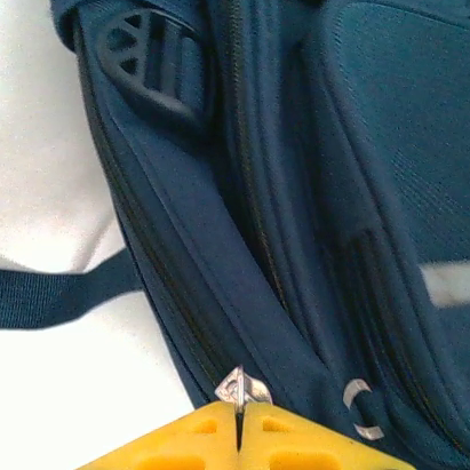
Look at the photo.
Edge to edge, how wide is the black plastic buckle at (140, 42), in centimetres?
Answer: Around 3.9 cm across.
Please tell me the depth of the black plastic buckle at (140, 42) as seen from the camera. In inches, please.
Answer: Around 5.0 in.
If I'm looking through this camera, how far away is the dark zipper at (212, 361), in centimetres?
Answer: The dark zipper at (212, 361) sits about 11.0 cm away.
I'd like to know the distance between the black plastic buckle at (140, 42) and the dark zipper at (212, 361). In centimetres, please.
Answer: Looks like 9.0 cm.
